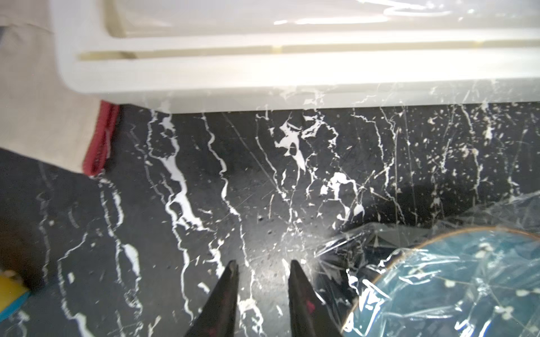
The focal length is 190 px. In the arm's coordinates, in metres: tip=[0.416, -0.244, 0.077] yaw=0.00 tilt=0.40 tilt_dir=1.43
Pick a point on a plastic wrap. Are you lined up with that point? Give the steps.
Plastic wrap: pixel (447, 279)
Going straight down, the gripper lands at: (260, 223)
Error right in the image ≈ 0.136 m
Error up in the image ≈ -0.031 m
Image right, in the arm's axes = (cos(yaw), sin(yaw)) = (cos(0.00), sin(0.00)) = (1.000, 0.000)
Image up, in the arm's axes = (-sin(yaw), cos(yaw)) = (0.000, 1.000)
Move = error right × image right + error up × image up = 0.136 × (1.000, 0.000) + (-0.031) × (0.000, 1.000) = (0.136, -0.031) m
New position = tip + move = (0.416, -0.244) + (0.136, -0.031) = (0.552, -0.275) m
Distance to move = √(0.136² + (-0.031)²) = 0.139 m
Lined up (within 0.02 m)? 0.139 ≥ 0.02, so no
